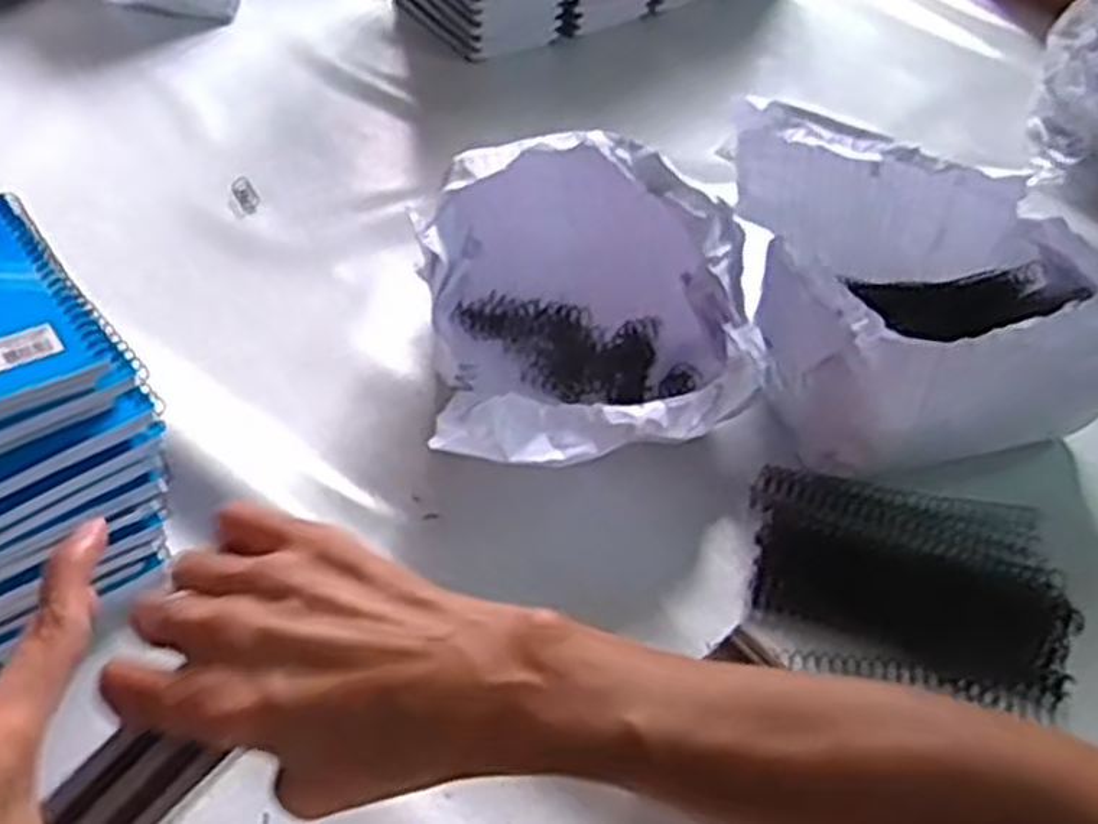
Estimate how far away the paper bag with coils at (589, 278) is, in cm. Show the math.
Opposite edges: (433, 336), (761, 336)
Actual size ~ 18.2 cm
Size in the image = 761 - 433 = 328 px
Focal length ~ 1100 px
Distance from the camera = focal length * actual size / size in the image = 1100 * 18.2 / 328 = 61.0 cm
